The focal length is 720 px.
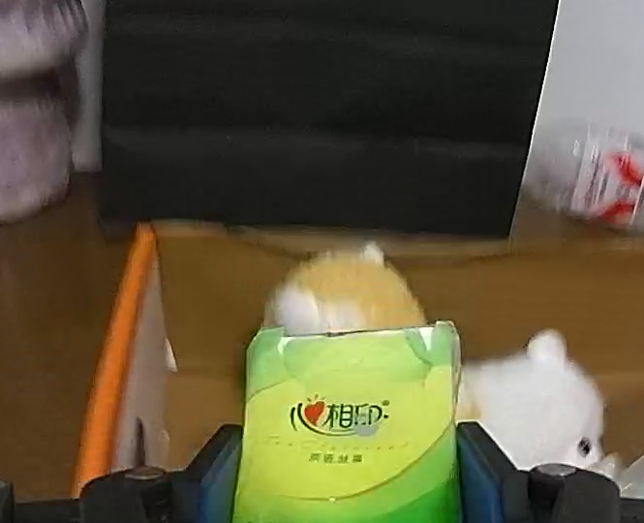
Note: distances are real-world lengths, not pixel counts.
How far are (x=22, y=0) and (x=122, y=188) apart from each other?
12.2 centimetres

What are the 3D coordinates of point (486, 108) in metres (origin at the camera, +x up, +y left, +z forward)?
(0.090, -0.096, 0.412)

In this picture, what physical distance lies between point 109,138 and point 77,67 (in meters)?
0.11

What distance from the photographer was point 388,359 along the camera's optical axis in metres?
0.15

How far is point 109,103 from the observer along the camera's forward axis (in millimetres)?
380

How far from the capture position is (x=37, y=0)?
1.194 ft

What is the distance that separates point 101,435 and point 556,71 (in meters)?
0.46

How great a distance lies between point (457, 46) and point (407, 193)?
3.63 inches

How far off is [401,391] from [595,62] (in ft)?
1.52

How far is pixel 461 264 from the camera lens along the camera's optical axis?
29.5 centimetres

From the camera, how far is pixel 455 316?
0.31 m

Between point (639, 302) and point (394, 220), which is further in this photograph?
point (394, 220)

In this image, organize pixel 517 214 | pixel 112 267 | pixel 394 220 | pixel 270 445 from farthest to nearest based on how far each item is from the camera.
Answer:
pixel 517 214 > pixel 394 220 > pixel 112 267 > pixel 270 445

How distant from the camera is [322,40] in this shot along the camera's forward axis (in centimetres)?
38.4

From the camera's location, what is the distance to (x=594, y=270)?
30.6cm

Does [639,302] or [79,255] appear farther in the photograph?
[79,255]

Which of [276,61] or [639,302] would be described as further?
[276,61]

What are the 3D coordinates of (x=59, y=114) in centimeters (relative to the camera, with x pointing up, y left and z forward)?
(9.3, 16.7, 43.5)

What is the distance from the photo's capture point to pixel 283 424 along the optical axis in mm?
146

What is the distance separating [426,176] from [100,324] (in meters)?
0.21

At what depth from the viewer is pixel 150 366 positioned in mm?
251

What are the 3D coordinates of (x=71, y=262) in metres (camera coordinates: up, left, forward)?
(-0.001, 0.140, 0.387)

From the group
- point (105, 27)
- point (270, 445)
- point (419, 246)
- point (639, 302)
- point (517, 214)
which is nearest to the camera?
point (270, 445)
